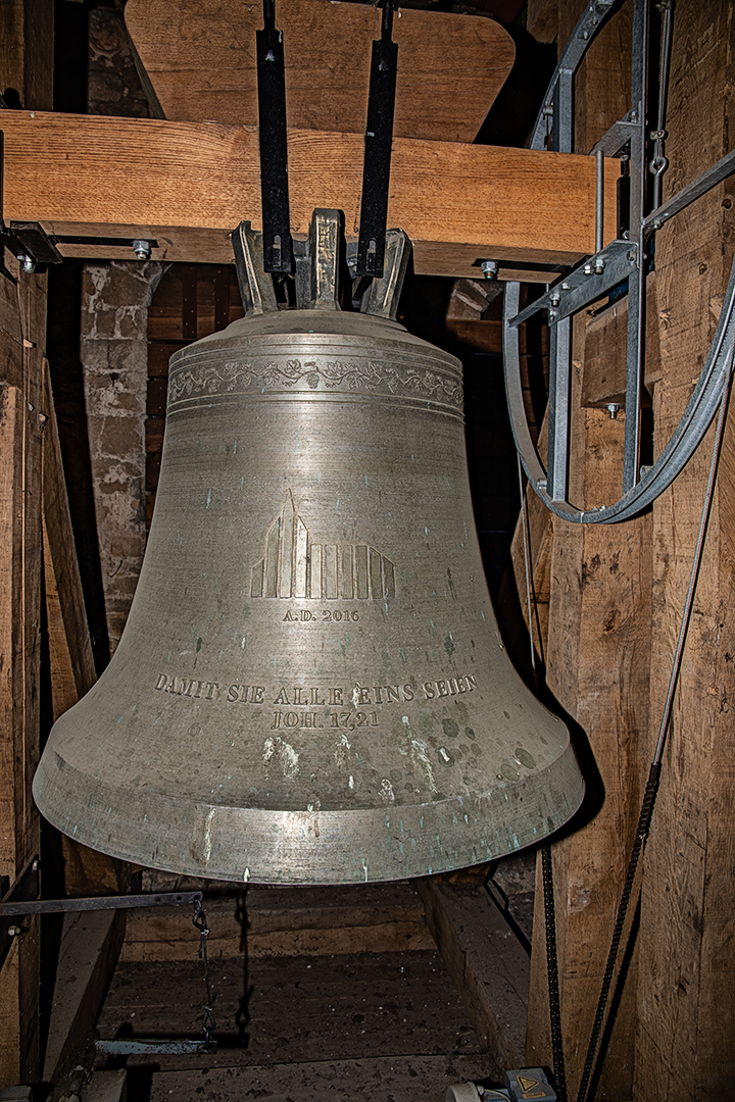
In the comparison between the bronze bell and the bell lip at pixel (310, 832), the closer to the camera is the bell lip.
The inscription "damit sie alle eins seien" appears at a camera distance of 1.75 m.
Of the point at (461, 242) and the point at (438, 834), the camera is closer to the point at (438, 834).
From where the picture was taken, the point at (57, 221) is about 2.11 m away.
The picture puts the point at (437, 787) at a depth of 1.66 m.
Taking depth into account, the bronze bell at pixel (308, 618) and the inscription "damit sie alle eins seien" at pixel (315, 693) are 0.15 m apart.
